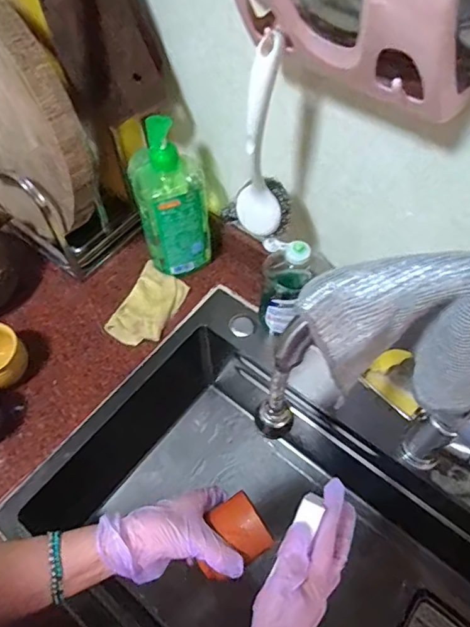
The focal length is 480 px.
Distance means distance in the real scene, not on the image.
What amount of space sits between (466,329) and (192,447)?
23.26 inches

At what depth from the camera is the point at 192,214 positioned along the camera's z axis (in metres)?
0.658

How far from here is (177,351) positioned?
713 millimetres

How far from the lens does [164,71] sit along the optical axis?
58.5 cm

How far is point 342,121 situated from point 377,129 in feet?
0.130

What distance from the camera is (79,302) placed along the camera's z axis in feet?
2.429

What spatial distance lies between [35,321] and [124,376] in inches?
6.63

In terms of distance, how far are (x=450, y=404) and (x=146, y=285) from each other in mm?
487

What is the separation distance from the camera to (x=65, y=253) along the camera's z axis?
0.751 meters

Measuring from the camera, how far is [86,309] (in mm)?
738

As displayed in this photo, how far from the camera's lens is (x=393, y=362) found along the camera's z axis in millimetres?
502

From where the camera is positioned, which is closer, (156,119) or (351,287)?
(351,287)

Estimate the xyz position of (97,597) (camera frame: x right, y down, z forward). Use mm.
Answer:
(-159, 328, 544)

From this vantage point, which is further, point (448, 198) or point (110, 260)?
point (110, 260)

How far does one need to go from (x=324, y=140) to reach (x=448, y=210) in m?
0.149

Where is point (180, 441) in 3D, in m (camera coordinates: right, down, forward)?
(-0.094, 0.223, 0.824)

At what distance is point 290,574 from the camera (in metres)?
0.381

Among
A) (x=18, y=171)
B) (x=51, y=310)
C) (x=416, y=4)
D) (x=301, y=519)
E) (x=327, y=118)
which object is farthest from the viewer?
(x=51, y=310)

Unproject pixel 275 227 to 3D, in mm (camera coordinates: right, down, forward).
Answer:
(46, -99, 557)

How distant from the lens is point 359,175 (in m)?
0.529

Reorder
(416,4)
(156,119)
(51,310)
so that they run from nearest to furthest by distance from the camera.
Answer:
1. (416,4)
2. (156,119)
3. (51,310)

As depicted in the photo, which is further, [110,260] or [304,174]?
[110,260]

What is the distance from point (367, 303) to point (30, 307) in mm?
587
